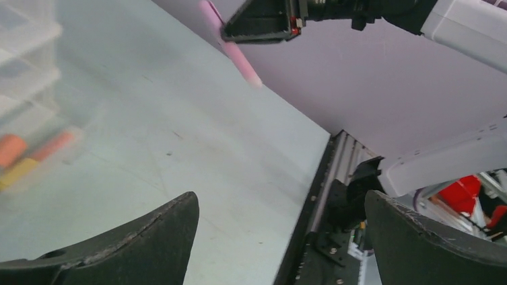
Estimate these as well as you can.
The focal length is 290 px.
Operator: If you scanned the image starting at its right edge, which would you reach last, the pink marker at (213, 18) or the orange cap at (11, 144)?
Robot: the orange cap
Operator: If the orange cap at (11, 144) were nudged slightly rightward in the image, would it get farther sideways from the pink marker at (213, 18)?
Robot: no
